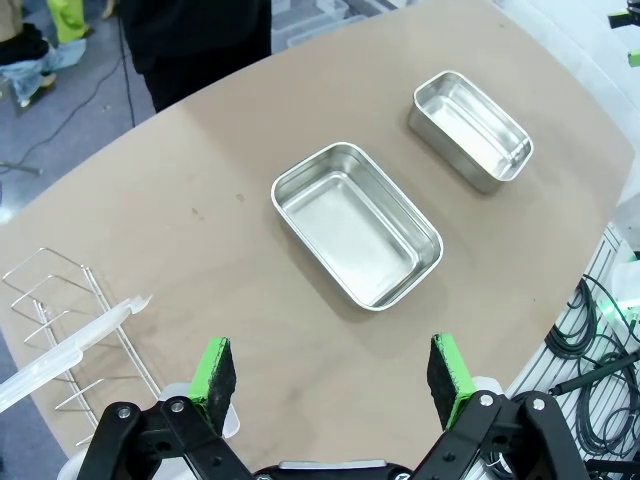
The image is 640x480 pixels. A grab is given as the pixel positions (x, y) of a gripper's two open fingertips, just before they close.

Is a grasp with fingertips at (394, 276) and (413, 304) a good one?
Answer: Yes

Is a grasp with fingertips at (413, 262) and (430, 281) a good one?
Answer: Yes

